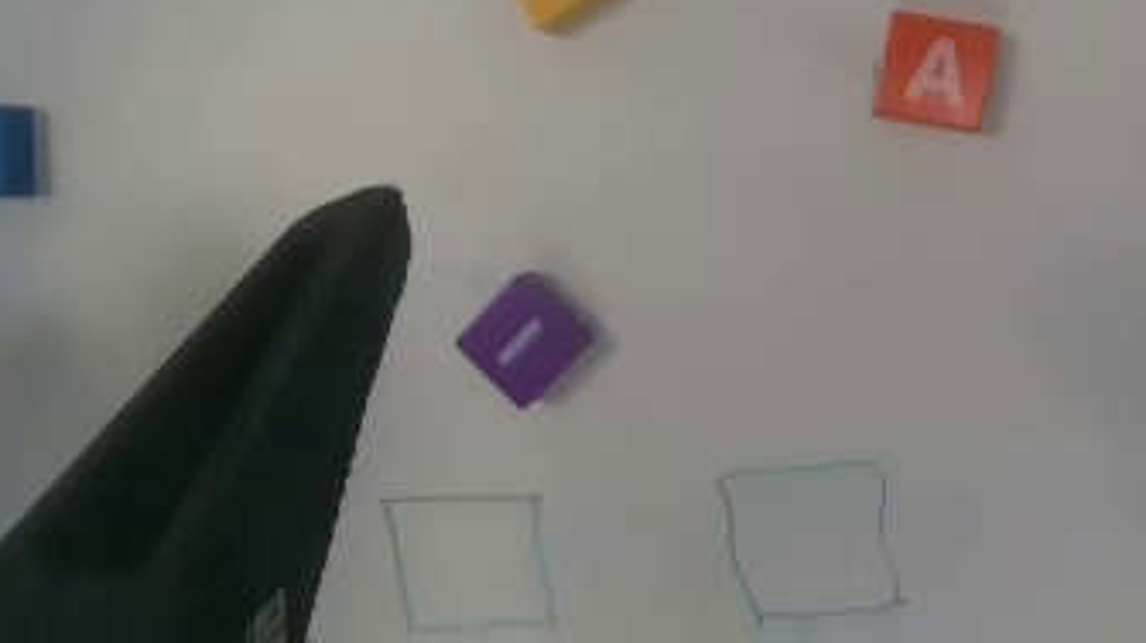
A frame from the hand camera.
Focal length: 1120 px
> Give your best guess for how wide the purple block is. I need it in centimeters. Round it. Answer in JSON.
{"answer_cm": 3}
> Please report the distance between the lens and the purple block. I need it in centimeters. Round it. Answer in JSON.
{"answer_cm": 33}
